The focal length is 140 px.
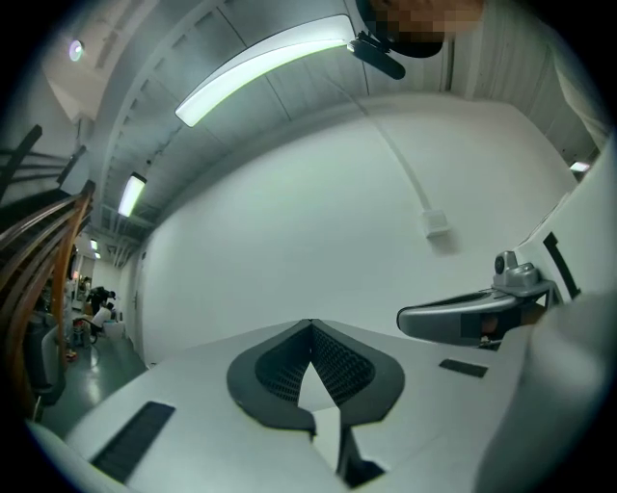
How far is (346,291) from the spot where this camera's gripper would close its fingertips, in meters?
0.43

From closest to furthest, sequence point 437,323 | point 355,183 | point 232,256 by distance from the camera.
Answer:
point 437,323
point 355,183
point 232,256

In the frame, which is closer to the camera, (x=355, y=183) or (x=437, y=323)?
(x=437, y=323)

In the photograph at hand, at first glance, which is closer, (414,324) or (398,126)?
(414,324)

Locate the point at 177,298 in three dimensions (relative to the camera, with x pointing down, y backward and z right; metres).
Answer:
(0.421, -0.929, -1.091)

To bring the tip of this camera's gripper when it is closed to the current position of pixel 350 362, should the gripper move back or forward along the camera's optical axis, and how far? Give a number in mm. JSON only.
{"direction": "back", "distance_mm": 43}

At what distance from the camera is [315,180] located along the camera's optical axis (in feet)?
2.30

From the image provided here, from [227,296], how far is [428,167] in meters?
1.20

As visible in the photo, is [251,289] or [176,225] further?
[176,225]

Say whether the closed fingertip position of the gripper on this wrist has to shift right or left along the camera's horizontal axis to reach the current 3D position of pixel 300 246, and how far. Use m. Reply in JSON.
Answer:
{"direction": "left", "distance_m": 0.047}

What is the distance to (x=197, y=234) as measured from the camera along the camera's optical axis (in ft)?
3.35

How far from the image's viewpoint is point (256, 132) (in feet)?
3.58

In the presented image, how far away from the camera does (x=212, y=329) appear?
69.5 cm

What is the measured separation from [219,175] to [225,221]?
2.118ft

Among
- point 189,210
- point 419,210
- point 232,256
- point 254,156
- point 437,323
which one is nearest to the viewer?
point 437,323

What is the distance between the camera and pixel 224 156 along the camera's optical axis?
1265 millimetres

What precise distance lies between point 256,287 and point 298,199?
473 millimetres

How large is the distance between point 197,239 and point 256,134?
1081 mm

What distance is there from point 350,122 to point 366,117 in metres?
0.12

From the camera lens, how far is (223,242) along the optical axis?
2.769 feet

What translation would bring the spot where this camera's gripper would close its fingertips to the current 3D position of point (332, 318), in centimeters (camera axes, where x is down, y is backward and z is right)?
(20.4, -38.3, 7.5)

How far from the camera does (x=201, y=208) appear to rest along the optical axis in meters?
1.12

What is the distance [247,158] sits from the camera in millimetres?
1052

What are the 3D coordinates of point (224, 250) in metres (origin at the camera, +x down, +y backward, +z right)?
(0.020, -0.818, -0.521)

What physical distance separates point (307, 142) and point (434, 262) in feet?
3.16

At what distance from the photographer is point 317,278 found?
55.8 cm

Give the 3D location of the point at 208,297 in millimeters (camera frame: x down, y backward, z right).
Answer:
(308, -772, -623)
